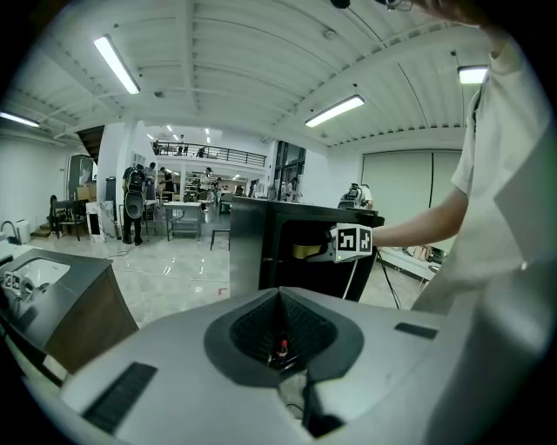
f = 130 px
Query: Find the distance between the surface at (312, 140) and the camera.
Result: 11.5ft
Query: Which sits further from the lens, the surface at (239, 241) or the surface at (166, 235)?
Result: The surface at (166, 235)
Query: Tell me the distance from the camera to the container near (304, 250).
Result: 1.4ft
